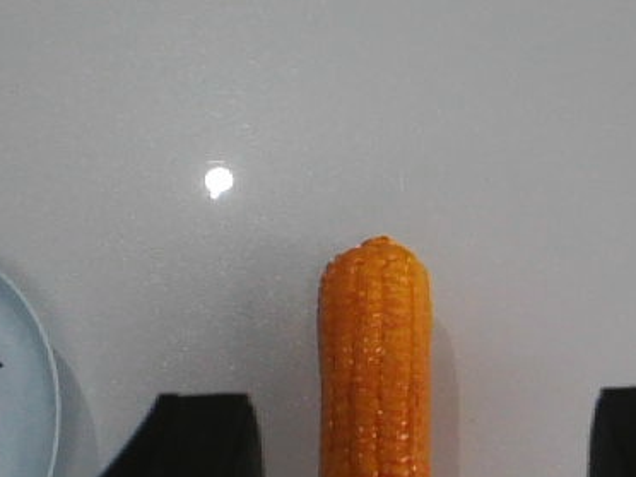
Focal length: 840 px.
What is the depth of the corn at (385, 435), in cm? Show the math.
Real span ≈ 3.7 cm
Edges: (322, 435), (428, 435)
Span in the image = 428 - 322 = 106 px
Distance from the camera = focal length · real span / span in the image = 840 · 3.7 / 106 = 29.3 cm
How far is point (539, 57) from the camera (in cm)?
40.7
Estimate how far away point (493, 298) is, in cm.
35.5
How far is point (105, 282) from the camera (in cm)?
35.9
